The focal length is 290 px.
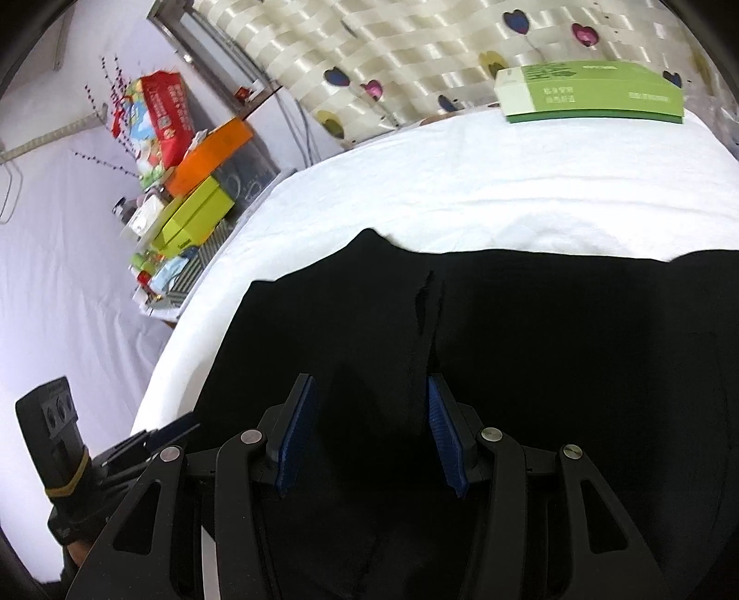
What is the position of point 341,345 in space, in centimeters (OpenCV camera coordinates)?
(-1.4, 2.0, 15.7)

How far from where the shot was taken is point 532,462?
66mm

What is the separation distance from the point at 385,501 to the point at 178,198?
29.35 inches

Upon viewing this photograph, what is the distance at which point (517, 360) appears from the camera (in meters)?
0.10

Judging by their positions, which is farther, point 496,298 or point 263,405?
point 263,405

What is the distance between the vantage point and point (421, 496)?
9.2 centimetres

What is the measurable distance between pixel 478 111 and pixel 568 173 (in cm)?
22.6

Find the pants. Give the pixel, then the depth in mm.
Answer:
(531, 333), 102 mm

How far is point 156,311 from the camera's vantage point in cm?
64.1

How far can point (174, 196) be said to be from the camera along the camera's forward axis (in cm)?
61.4

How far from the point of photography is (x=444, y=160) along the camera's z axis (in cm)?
25.2

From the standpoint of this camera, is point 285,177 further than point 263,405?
Yes

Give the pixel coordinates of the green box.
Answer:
(591, 90)

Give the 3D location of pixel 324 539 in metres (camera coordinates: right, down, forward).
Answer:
(-0.019, 0.104, 0.097)

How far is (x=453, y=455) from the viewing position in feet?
0.24

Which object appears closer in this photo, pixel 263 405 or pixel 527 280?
pixel 527 280

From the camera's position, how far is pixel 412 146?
315 mm

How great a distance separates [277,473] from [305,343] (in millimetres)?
110

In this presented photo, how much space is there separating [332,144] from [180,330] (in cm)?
52.7
